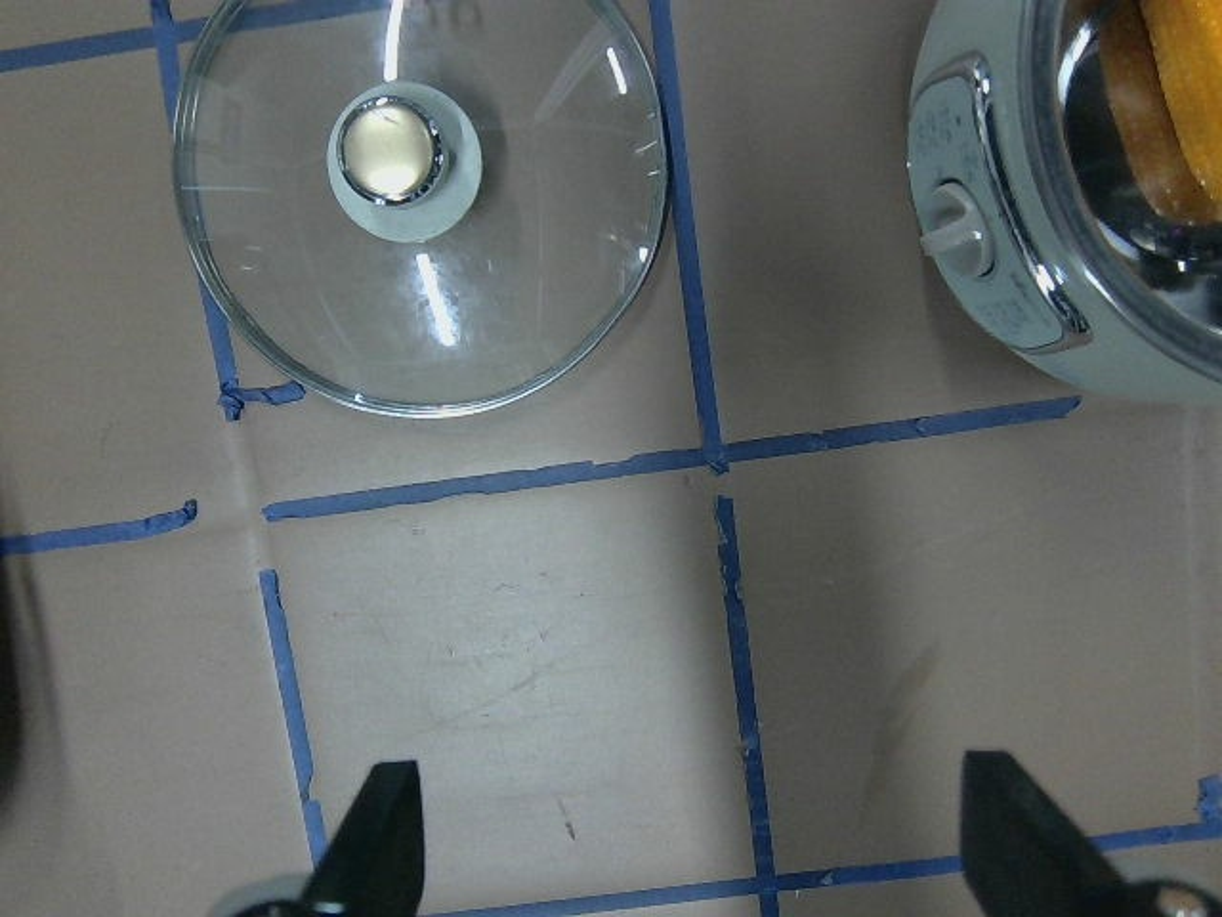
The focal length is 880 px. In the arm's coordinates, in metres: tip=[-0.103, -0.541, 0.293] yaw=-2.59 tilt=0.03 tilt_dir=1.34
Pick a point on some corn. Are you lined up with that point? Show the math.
Corn: at (1186, 27)
Going straight down, the gripper lands at: (653, 501)
Offset right in the image ≈ 0.207 m
Offset up in the image ≈ 0.199 m
Image right, in the arm's axes = (cos(yaw), sin(yaw)) = (cos(-2.59), sin(-2.59)) = (-0.852, -0.524)
Image up, in the arm's axes = (-sin(yaw), cos(yaw)) = (0.524, -0.852)
Move = offset right * image right + offset up * image up = 0.207 * (-0.852, -0.524) + 0.199 * (0.524, -0.852) = (-0.072, -0.278) m
Target = tip + move = (-0.103, -0.541) + (-0.072, -0.278) = (-0.175, -0.819) m
Distance to move = sqrt((-0.072)^2 + (-0.278)^2) = 0.287 m
Lined up (within 0.02 m)? 0.287 >= 0.02, so no
